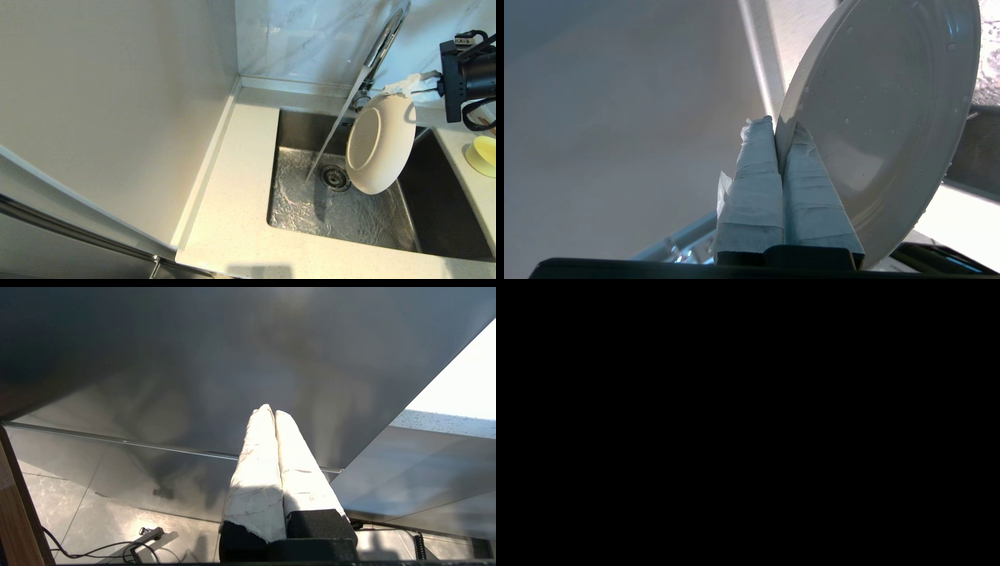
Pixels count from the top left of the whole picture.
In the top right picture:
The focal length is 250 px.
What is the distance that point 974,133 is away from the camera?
0.36m

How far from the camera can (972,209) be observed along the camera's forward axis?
29.8cm

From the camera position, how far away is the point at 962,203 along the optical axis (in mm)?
304

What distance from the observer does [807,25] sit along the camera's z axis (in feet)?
1.26

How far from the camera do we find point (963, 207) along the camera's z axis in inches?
12.00

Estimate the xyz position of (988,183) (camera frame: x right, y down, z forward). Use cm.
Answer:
(27.8, 5.1, 29.0)

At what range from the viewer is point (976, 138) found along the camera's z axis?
0.35 metres

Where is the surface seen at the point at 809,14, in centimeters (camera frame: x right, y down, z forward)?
(8.5, -18.7, 37.0)

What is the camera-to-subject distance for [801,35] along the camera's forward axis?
1.310 feet

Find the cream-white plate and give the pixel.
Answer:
(887, 127)

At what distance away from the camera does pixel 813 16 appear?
1.201 feet
